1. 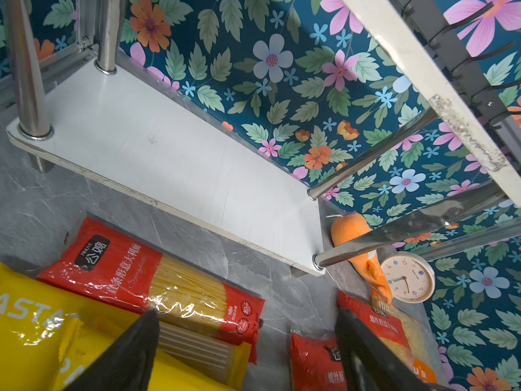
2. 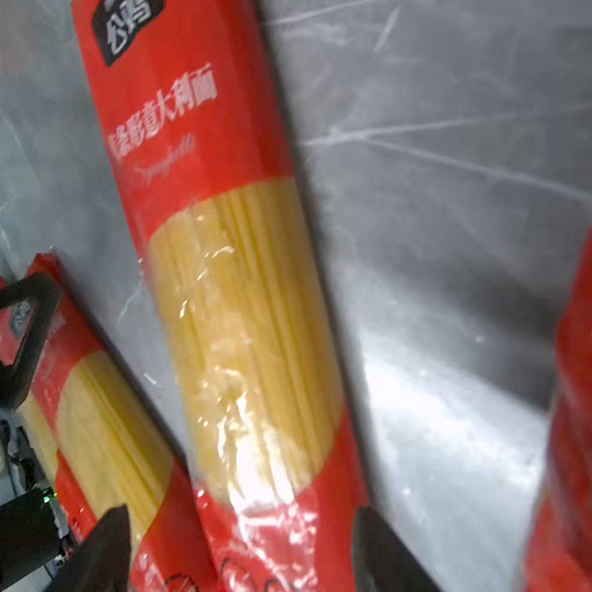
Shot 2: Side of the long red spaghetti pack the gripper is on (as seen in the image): right
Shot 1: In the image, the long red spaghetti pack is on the left.
